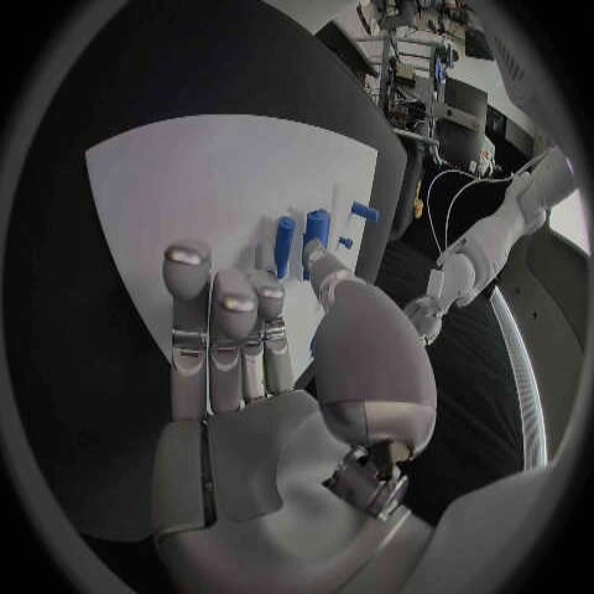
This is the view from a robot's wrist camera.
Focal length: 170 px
Operator: Depth check: is the blue cylinder at (317, 228) in front of the spot at (347, 201) from the camera's point of view?
Robot: Yes.
Operator: what's the real distance the spot at (225, 130) to the blue cylinder at (317, 228)
Robot: 4.1 inches.
Operator: what is distance of the spot at (262, 142) to the camera
Robot: 4.3 inches.
Operator: Need to know the nearer one: the spot at (225, 130) or the spot at (241, 240).
Robot: The spot at (225, 130).
Operator: does the spot at (301, 276) sit closer to the lens than the spot at (380, 141) does
Robot: Yes.
Operator: depth of the spot at (406, 187)
Robot: 41.9 inches.
